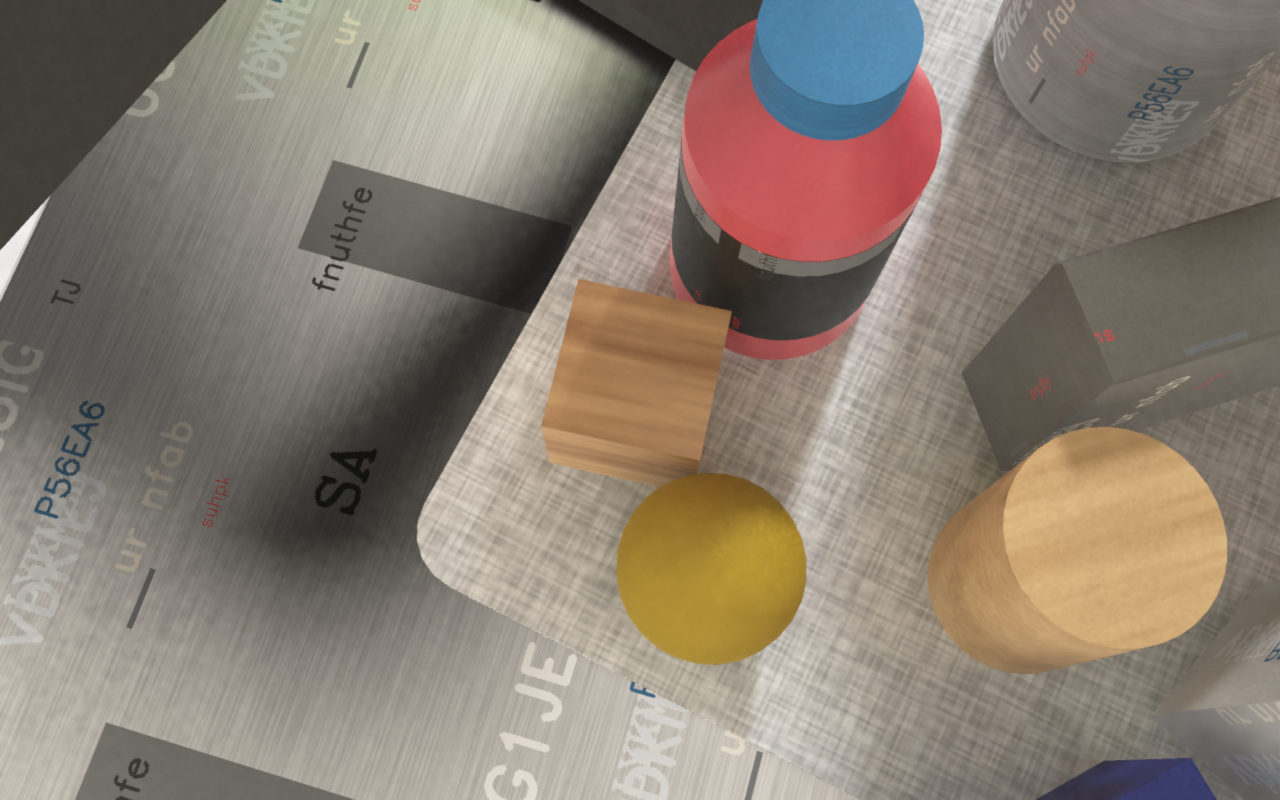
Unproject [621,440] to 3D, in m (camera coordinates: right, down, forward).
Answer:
(-0.004, 0.009, 0.277)

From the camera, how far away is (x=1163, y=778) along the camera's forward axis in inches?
9.67

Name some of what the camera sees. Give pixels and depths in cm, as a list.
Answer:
- ball [711, 568]: 26.1 cm
- cylinder [1079, 554]: 24.3 cm

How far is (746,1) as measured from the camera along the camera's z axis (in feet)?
1.109

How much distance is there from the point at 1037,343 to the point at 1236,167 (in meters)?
0.113

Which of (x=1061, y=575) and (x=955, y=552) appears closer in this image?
(x=1061, y=575)

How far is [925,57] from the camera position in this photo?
1.133 feet

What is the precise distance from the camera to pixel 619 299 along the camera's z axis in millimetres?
287

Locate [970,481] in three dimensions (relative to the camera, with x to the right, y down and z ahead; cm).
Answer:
(8.2, 2.0, 31.1)

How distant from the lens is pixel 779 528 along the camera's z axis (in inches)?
10.62

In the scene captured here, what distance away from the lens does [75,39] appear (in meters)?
0.202

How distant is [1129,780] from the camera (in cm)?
25.7

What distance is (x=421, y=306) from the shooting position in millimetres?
324

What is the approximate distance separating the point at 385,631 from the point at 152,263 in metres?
0.115

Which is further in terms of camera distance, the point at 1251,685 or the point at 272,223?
the point at 272,223

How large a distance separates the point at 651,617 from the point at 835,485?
67 millimetres

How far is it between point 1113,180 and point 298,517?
0.754 ft

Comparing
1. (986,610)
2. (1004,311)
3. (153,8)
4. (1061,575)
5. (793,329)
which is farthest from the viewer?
(1004,311)
